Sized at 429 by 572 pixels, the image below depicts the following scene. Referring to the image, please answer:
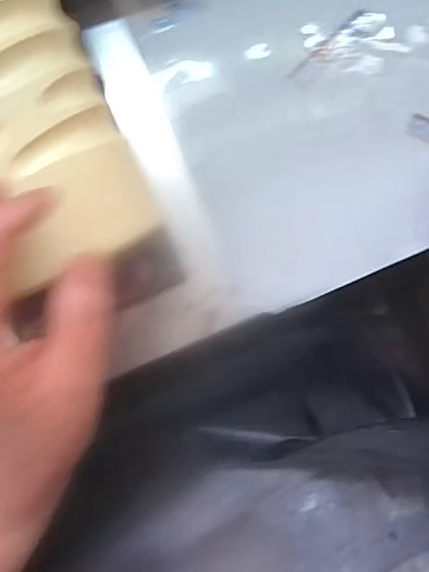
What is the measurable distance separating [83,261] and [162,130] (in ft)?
0.58

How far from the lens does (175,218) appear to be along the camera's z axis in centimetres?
39.3

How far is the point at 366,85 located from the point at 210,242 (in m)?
0.17

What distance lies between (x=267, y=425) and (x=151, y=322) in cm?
10.8

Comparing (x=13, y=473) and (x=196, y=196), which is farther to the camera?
(x=196, y=196)

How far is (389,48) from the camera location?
15.55 inches

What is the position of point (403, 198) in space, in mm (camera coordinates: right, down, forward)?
(144, -67, 401)

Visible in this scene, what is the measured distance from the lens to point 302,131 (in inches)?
15.79

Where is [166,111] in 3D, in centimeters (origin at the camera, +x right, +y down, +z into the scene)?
(-3.3, -12.5, 39.1)

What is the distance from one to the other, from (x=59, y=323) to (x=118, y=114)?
198 mm

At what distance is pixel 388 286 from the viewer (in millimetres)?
479

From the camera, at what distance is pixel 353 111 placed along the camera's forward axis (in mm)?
399

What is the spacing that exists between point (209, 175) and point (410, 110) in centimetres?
16.1

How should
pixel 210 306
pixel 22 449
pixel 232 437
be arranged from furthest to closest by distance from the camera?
pixel 210 306 → pixel 232 437 → pixel 22 449

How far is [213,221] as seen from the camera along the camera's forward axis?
398 millimetres

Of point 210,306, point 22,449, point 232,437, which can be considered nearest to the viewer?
point 22,449

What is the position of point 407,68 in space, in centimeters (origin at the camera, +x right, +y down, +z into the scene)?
(14.7, -16.6, 39.6)

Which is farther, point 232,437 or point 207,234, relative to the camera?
point 207,234

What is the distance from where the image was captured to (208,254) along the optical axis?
39.6cm

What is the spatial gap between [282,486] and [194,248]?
203mm

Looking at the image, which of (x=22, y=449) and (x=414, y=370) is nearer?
(x=22, y=449)

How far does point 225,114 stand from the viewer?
0.40m

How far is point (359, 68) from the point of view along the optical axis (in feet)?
1.30
